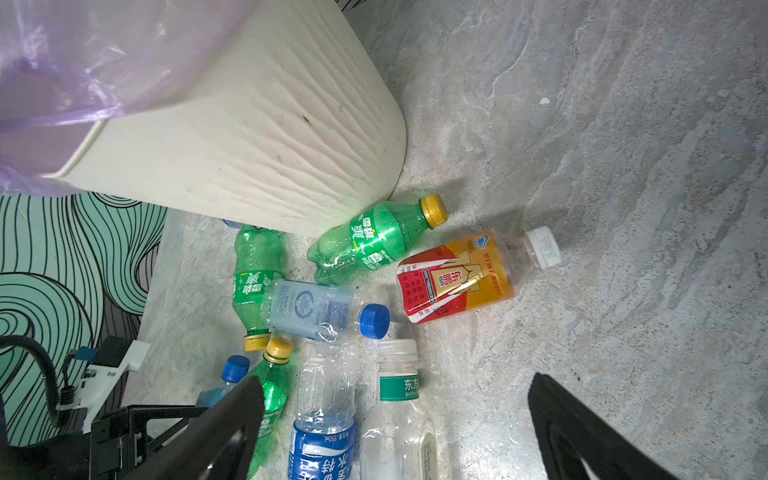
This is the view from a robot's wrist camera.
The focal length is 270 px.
Give the coordinates of the green label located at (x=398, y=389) relative to where the fingertips meet when the gripper is closed, in centimetres, camera axes x right, y down, z forward.
(0.5, 7.8, 14.9)

How far and in which direction is the green bottle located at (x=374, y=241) from the gripper's fingertips? Give it as x, y, z in centimetres using camera axes x right, y down, z forward.
(-1.8, -4.6, 17.1)

